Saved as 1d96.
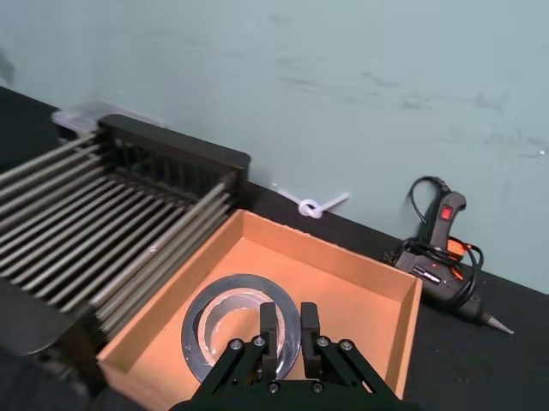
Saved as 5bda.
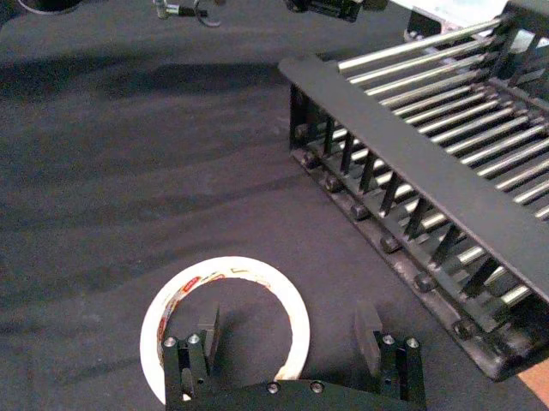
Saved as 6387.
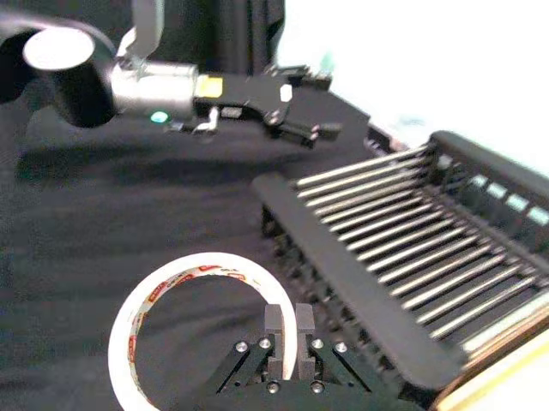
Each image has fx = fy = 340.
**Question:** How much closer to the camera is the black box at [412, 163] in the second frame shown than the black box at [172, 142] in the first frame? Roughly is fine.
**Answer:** 24 cm

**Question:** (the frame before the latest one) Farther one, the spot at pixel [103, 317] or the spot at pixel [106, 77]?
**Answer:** the spot at pixel [106, 77]

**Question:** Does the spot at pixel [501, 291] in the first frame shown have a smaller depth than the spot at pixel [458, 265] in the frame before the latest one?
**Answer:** no

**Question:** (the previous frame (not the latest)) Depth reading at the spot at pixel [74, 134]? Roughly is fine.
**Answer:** 33 cm

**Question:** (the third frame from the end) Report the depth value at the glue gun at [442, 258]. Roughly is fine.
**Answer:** 33 cm

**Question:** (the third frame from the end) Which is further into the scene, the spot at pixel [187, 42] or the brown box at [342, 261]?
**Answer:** the spot at pixel [187, 42]

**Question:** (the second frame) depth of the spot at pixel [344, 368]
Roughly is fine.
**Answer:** 18 cm

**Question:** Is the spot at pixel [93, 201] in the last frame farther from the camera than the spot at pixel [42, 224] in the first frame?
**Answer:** yes

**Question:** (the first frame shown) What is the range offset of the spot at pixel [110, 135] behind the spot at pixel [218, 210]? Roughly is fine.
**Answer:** 8 cm

